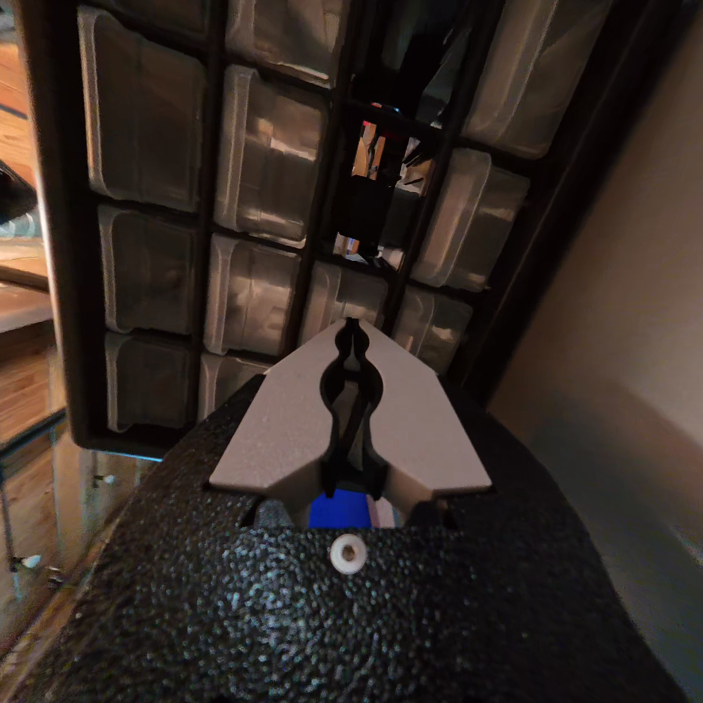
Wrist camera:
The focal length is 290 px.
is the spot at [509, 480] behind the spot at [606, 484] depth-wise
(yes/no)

No

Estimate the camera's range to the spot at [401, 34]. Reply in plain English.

It's roughly 15.5 cm from the lens.

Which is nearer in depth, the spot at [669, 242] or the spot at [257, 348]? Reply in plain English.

The spot at [669, 242], by the look of it.

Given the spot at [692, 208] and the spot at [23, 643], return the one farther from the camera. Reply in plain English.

The spot at [23, 643] is the farther one.

